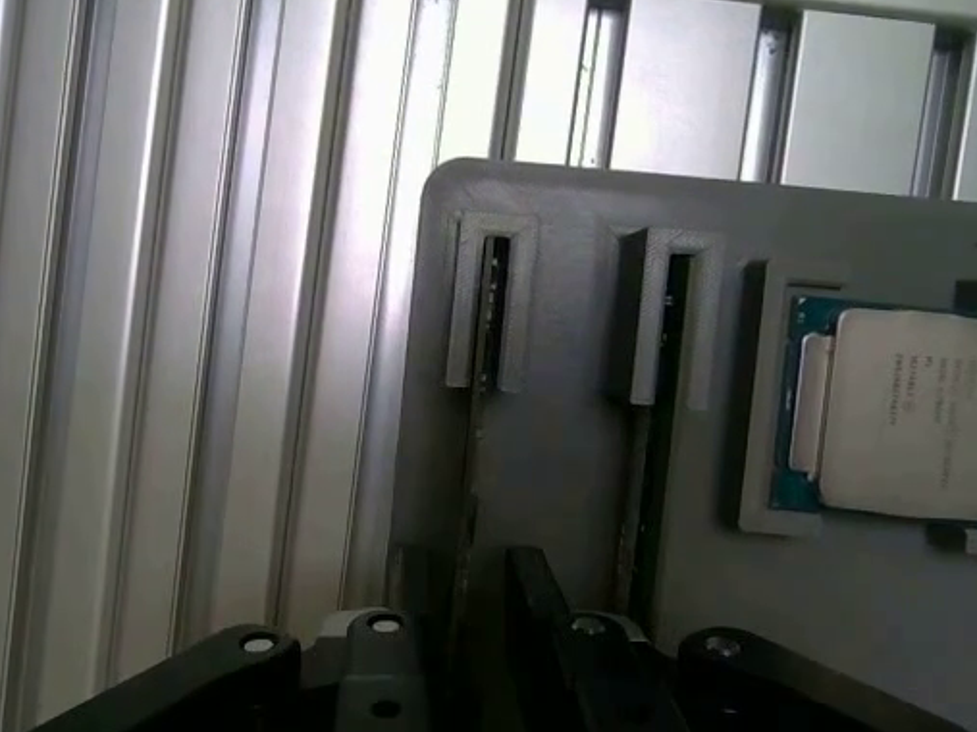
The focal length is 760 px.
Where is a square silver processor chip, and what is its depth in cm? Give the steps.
Pixel: (920, 415)
Endpoints: (908, 514), (932, 312)
Apparent size = √((932 - 908)² + (514 - 312)²) = 203 px
True size ≈ 4.2 cm
Depth = focal length · true size / apparent size = 760 · 4.2 / 203 = 15.7 cm
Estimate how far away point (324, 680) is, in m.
0.100
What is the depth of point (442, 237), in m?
0.172
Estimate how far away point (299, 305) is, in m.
0.181
